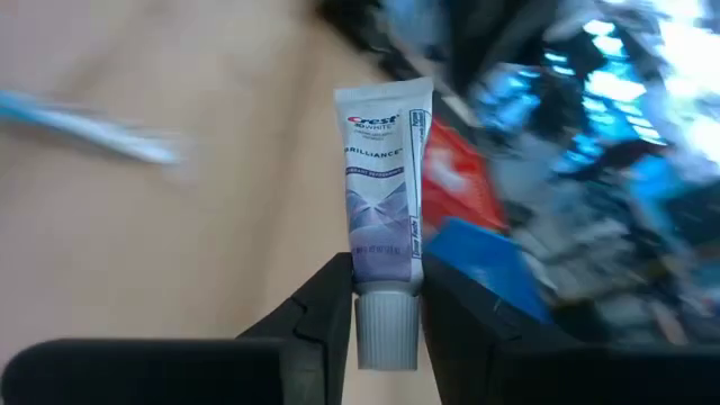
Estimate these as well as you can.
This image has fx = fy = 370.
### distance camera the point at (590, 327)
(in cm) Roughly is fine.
The point at (590, 327) sits 209 cm from the camera.

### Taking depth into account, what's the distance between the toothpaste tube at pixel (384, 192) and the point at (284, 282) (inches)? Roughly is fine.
The estimated distance from the point at (284, 282) to the toothpaste tube at pixel (384, 192) is 6 in.

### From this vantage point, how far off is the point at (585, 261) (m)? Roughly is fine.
Looking through the camera, the point at (585, 261) is about 2.85 m away.

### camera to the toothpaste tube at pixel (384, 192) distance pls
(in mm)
From the lens, the toothpaste tube at pixel (384, 192) is about 106 mm away.

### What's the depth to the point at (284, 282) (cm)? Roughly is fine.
Measured from the camera, the point at (284, 282) is 23 cm away.

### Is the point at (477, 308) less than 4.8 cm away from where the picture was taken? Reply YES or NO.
NO

